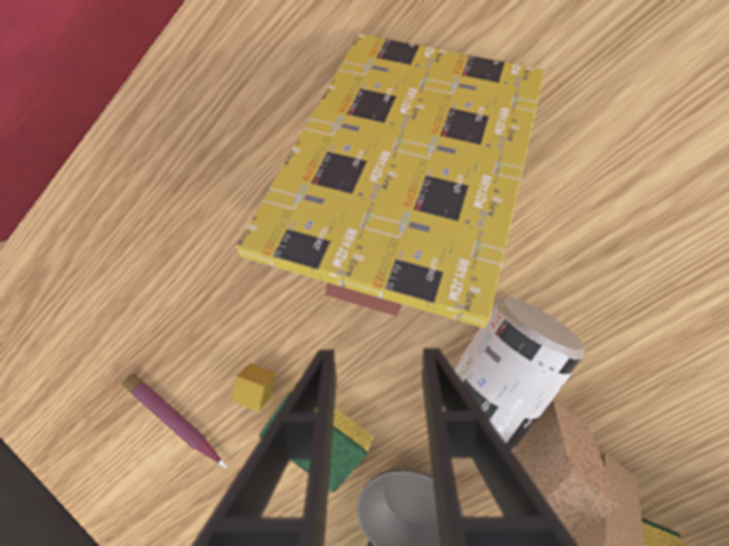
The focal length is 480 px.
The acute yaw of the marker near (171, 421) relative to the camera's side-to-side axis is 40°.
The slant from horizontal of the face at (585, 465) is 90°.
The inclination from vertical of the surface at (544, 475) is 0°.
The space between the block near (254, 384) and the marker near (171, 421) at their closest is 8.0 cm.
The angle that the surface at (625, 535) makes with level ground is 90°.
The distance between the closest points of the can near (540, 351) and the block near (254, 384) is 16.2 cm.
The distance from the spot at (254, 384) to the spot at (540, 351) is 26.3 cm.
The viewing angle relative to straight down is 20°.
